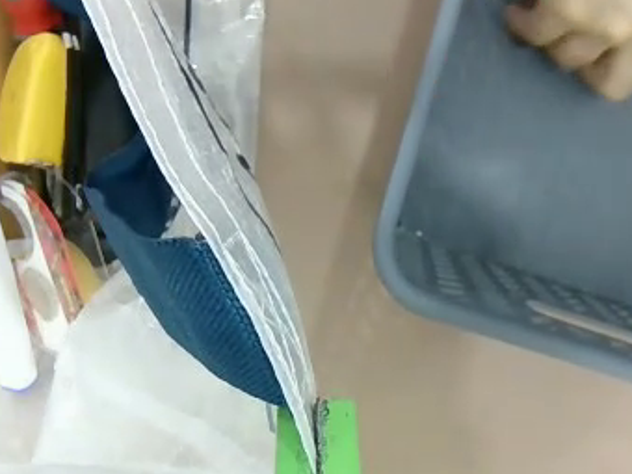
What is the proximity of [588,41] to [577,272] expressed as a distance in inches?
5.06

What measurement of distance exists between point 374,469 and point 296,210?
14.8 cm

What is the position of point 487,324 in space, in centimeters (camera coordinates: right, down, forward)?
(5.3, 2.6, 20.1)

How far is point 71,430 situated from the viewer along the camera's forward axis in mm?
321

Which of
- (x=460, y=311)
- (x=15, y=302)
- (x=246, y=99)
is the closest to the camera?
(x=460, y=311)

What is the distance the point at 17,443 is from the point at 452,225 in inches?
10.10

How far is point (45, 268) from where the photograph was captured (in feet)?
0.966

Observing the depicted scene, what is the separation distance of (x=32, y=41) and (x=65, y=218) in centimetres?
8.3

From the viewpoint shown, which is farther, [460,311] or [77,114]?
[77,114]

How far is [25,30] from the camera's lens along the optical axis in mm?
277

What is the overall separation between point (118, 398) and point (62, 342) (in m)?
0.039

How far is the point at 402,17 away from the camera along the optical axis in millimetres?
330

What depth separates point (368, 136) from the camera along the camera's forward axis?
33.7cm

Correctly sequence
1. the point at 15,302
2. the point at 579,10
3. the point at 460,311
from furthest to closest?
1. the point at 15,302
2. the point at 579,10
3. the point at 460,311

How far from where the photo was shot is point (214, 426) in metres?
0.316

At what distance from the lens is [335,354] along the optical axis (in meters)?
0.349

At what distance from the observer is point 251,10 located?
32.9cm

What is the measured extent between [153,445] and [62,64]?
0.188 metres

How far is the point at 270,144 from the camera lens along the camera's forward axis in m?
0.340

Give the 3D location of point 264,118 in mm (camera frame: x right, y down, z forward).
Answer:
(-26, -61, 339)

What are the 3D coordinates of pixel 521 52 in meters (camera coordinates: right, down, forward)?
(0.104, -0.095, 0.325)

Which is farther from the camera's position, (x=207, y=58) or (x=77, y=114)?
(x=207, y=58)
